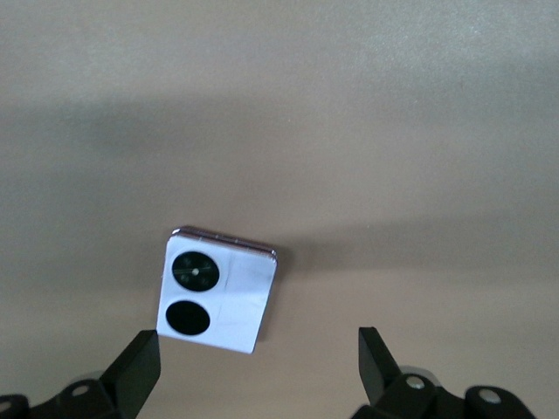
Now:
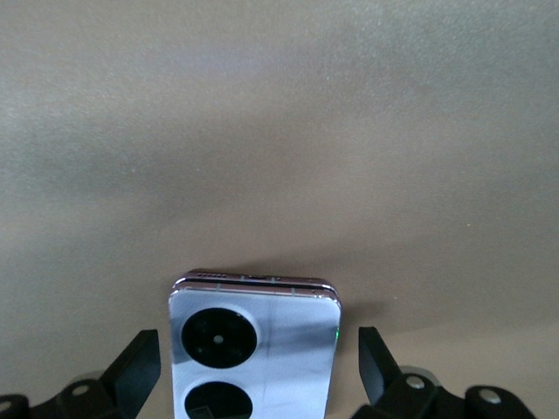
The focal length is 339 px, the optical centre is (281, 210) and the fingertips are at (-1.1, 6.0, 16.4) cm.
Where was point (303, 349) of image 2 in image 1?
[248, 288]
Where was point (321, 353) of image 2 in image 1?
[260, 292]
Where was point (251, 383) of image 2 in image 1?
[212, 306]
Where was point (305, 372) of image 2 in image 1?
[248, 304]
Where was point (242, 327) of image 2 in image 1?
[211, 267]
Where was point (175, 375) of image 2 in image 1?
[163, 292]
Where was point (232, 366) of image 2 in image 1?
[201, 291]
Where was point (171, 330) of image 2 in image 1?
[165, 262]
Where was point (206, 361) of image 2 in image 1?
[185, 285]
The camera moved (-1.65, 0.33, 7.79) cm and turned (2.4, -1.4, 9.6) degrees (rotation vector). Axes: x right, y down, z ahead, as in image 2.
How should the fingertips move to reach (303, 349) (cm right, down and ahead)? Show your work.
Same point in image 1: (248, 288)
Lens distortion: small
With the camera's turn undone = (248, 288) rotated by (-2.4, 1.4, -9.6) degrees = (271, 307)
Shift in y = 307 - 349 = -42 px
Pixels from centre = 307 - 210 = 97 px
Depth = (focal length * move down - pixels from centre * move ahead) / shift = (339 * 0.33 - 97 * 7.79) / (-42) = (111.87 - 755.63) / (-42) = -643.76 / (-42) = 15.3 cm
Right of the camera = (x - centre x) * depth / focal length = (303 - 281) * 15.3 / 339 = 1.0 cm
Down from the camera = (y - centre y) * depth / focal length = (349 - 210) * 15.3 / 339 = 6.3 cm
Offset = (right, down, depth) - fingertips = (1.0, 6.3, 15.3) - (-1.1, 6.0, 16.4) = (2.1, 0.3, -1.1) cm
Between the fingers? maybe
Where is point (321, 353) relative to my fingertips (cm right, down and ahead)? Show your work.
Same point in image 1: (260, 292)
Lens distortion: small
With the camera's turn undone = (260, 292) rotated by (-2.4, 1.4, -9.6) degrees = (283, 309)
Shift in y = 309 - 353 = -44 px
Pixels from centre = 309 - 210 = 99 px
Depth = (focal length * move down - pixels from centre * move ahead) / shift = (339 * 0.33 - 99 * 7.79) / (-44) = (111.87 - 771.21) / (-44) = -659.34 / (-44) = 15.0 cm
Right of the camera = (x - centre x) * depth / focal length = (321 - 281) * 15.0 / 339 = 1.8 cm
Down from the camera = (y - centre y) * depth / focal length = (353 - 210) * 15.0 / 339 = 6.3 cm
Offset = (right, down, depth) - fingertips = (1.8, 6.3, 15.0) - (-1.1, 6.0, 16.4) = (2.9, 0.3, -1.4) cm
Between the fingers? maybe
